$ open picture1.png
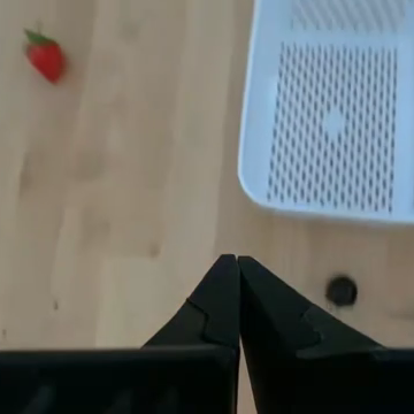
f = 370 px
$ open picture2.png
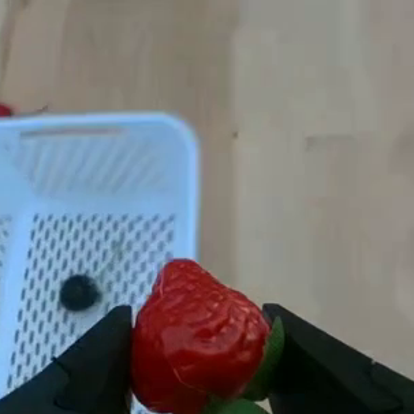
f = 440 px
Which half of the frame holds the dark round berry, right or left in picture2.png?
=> left
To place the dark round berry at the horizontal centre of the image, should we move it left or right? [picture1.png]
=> left
